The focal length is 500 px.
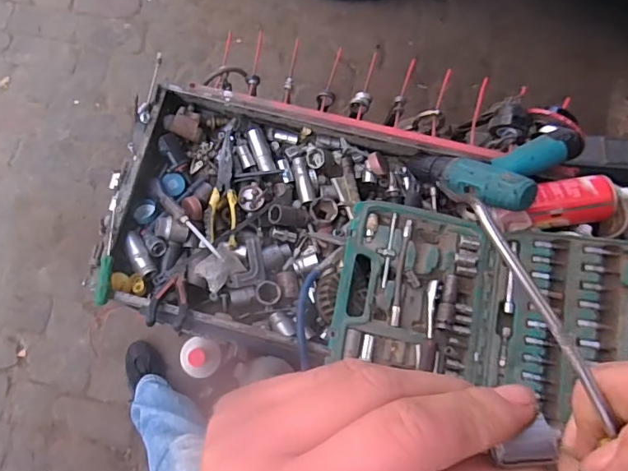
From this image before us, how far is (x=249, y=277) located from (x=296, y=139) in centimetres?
23.8

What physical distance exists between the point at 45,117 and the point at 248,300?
45.17 inches

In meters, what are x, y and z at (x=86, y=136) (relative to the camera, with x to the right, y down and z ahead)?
(-0.720, -0.313, 1.476)

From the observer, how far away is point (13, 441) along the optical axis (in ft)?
4.027

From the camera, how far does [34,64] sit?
4.958 ft

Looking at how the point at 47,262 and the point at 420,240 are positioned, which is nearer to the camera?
the point at 420,240

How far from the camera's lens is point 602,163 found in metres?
1.479

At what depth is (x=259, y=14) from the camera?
5.321 ft

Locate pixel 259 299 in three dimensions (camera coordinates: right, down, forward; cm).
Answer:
(-8.3, 9.4, 73.0)

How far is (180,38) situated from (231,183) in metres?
1.054

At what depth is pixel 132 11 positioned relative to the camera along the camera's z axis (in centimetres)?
159.2

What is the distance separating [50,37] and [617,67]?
5.845 feet

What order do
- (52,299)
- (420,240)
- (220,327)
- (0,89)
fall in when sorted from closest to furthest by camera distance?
(220,327) < (420,240) < (52,299) < (0,89)

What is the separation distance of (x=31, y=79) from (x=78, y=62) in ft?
0.531

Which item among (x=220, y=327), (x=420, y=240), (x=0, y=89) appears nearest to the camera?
(x=220, y=327)

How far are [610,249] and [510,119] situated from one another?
0.246 meters

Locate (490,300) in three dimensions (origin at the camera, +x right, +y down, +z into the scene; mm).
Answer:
(228, 85, 706)

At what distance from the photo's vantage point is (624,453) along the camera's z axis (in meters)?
0.125

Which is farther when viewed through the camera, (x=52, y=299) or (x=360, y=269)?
(x=52, y=299)

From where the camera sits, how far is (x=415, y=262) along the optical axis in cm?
71.2

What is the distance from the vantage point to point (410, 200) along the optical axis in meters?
0.765

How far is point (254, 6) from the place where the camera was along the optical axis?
1.628 m

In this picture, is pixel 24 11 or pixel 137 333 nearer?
pixel 137 333
